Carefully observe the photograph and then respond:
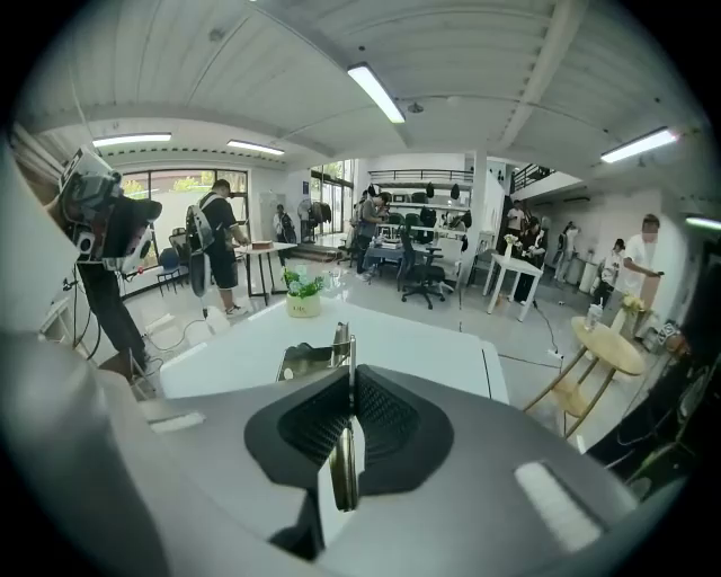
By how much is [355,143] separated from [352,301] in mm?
3627

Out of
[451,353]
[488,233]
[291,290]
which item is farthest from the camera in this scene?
[488,233]

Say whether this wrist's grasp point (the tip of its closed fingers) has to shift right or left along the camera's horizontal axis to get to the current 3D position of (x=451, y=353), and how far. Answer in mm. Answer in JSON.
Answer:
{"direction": "right", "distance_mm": 277}

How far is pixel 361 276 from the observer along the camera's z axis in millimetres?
3249

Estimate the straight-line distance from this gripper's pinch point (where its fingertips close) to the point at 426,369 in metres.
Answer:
0.369

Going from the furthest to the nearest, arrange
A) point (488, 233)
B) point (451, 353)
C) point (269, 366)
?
point (488, 233)
point (451, 353)
point (269, 366)

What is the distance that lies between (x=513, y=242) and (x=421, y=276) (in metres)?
1.588

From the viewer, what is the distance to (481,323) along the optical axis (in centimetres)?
183.5

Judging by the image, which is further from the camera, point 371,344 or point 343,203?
point 343,203

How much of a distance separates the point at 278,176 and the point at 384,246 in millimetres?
4445

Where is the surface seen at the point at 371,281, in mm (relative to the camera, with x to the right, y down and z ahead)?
(284, -47, 3078)

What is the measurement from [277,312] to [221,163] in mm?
5323

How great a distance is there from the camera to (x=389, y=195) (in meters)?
3.073

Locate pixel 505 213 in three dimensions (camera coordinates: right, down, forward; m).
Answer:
(4.672, -2.190, 4.108)

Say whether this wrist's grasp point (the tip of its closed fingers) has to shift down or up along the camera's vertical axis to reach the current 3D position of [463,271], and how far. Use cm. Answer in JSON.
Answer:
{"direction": "up", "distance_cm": 29.9}

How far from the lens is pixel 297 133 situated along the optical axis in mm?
2709

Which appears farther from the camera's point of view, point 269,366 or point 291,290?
point 291,290

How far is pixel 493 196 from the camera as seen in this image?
12.869ft

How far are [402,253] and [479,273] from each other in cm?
188.6

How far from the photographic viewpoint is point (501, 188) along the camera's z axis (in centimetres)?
352.1

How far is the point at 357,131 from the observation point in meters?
2.693

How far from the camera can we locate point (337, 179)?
5.579 meters

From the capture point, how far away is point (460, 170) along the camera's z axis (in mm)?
6278

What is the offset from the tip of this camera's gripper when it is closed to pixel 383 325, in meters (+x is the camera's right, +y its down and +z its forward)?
(0.100, 0.085, 0.448)

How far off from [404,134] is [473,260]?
9.135 feet

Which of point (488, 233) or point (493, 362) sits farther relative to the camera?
point (488, 233)

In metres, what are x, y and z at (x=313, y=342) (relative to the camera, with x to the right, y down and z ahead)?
(-0.119, 0.166, 0.467)
